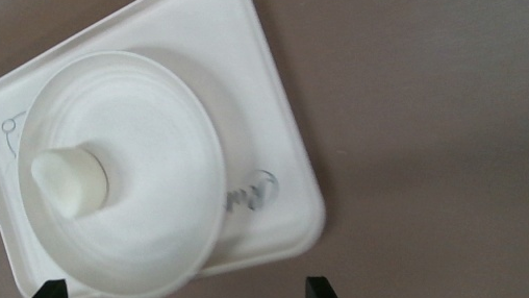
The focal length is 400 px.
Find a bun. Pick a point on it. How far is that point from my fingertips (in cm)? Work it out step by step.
Where the fingertips would meet: pixel (187, 285), depth ≈ 16.4 cm
Bun: pixel (71, 181), depth ≈ 29.6 cm
Forward = object depth − fingertip depth = 29.6 − 16.4 = 13.2 cm
Right of the fingertips ≈ -9.4 cm
Down from the fingertips ≈ -2.8 cm
Straight-line distance = √(forward² + right² + down²) = √(13.2² + (-9.4)² + (-2.8)²) = 16.4 cm
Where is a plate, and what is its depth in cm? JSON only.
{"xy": [160, 200], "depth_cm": 32.3}
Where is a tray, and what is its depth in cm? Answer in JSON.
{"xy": [263, 95], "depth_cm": 28.7}
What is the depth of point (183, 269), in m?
0.312
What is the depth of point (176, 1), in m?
0.306
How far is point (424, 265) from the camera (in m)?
0.260
